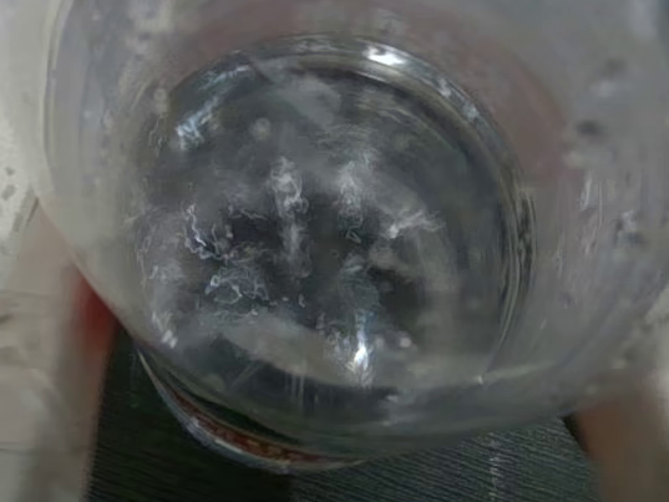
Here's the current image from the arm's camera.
### Estimate the distance from the camera to the spot at pixel x=138, y=420. Measure in centimeters.
It's about 18.0cm away.

### The spot at pixel x=370, y=492 is how far from the camera, in centimeters?
18.6cm or so.

### What's the straight distance from the spot at pixel x=251, y=467 over to the spot at pixel x=113, y=480, in centimeters?
About 3.1cm, straight-line.

### Along the viewing direction, how far away is the spot at pixel x=461, y=464, in centimeters?
The depth is 19.0cm.

### Depth of the spot at pixel x=251, y=467 from the viewer, in centimeters?
The camera is 18.2cm from the spot at pixel x=251, y=467.

### How far back from the lens is the spot at pixel x=394, y=498, in centimeters?
Somewhere near 18.6cm.

### Give me the direct distance from the spot at pixel x=461, y=464 to the spot at pixel x=370, y=492. Measure in centimeters.
I'd say 2.2cm.

### Say the depth of the spot at pixel x=491, y=465. Measure in centimeters.
It's about 19.0cm away.

